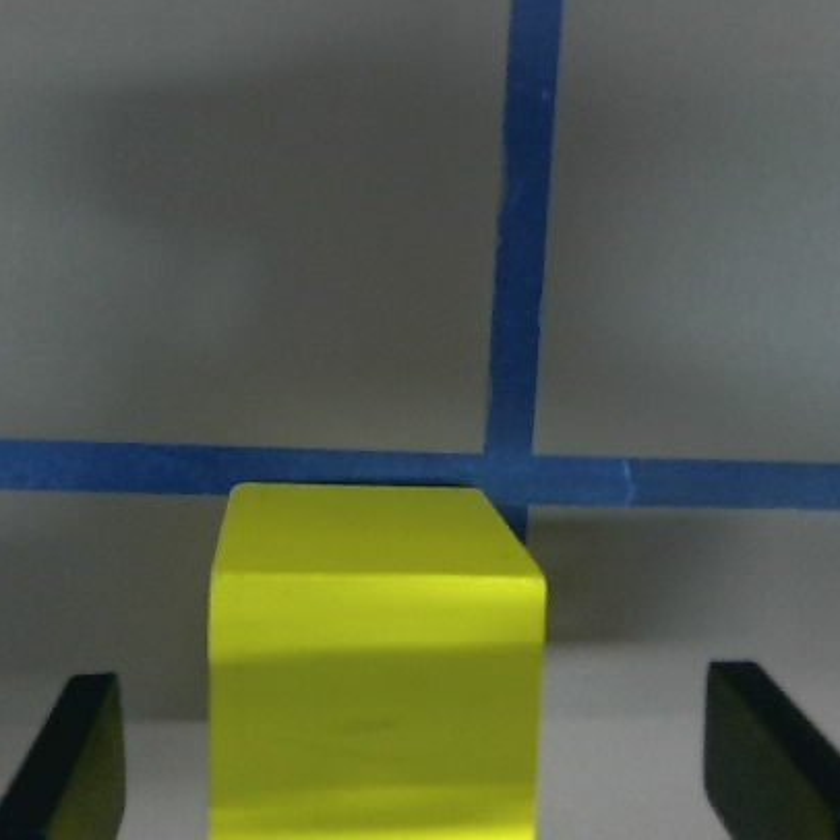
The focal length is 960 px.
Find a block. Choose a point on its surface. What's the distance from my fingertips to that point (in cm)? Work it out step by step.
Where the fingertips would meet: pixel (407, 691), depth ≈ 16.0 cm
Block: pixel (379, 613), depth ≈ 14.1 cm
Forward = object depth − fingertip depth = 14.1 − 16.0 = -1.9 cm
Right of the fingertips ≈ -0.6 cm
Down from the fingertips ≈ -1.8 cm
Total distance = √(forward² + right² + down²) = √((-1.9)² + (-0.6)² + (-1.8)²) = 2.7 cm
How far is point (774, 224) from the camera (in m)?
0.190
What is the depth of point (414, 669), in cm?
14.2
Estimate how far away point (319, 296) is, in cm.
18.7
